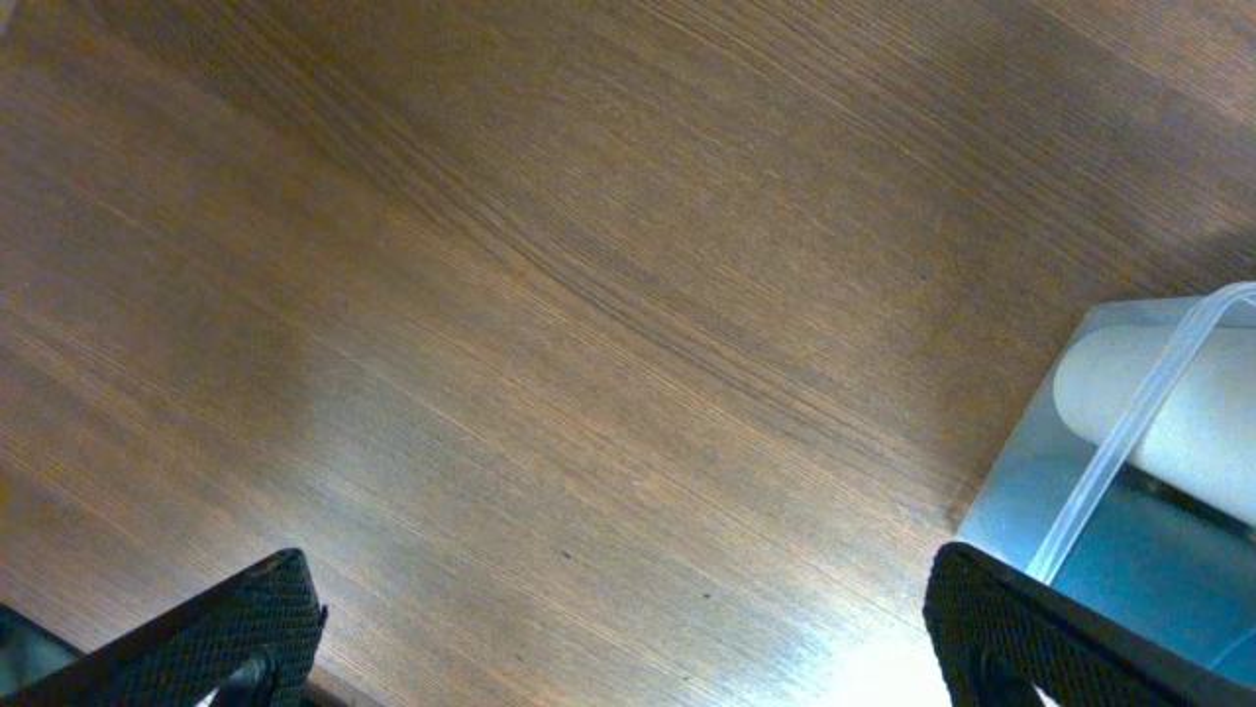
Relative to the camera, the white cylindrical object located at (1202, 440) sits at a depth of 11 inches.
